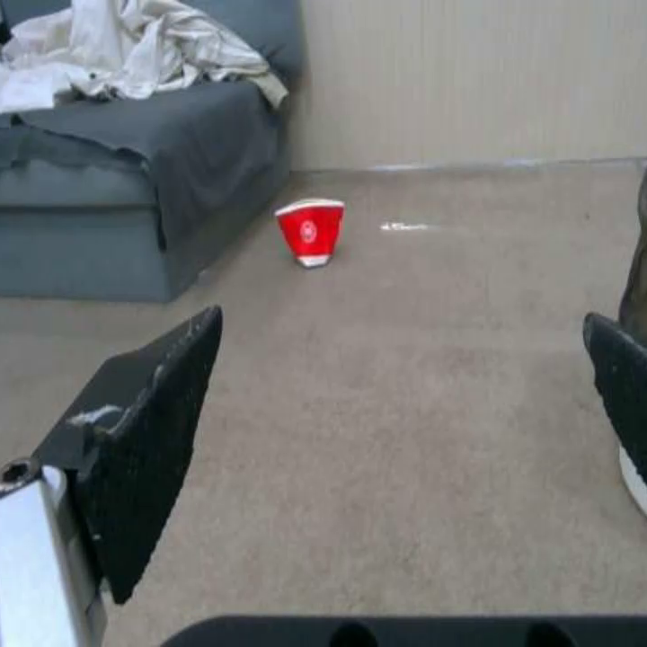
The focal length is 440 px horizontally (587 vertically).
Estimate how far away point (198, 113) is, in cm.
93.5
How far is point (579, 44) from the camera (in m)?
1.277
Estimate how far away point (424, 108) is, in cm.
140.3
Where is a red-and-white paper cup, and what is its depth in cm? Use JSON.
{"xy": [310, 223], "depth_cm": 97.4}
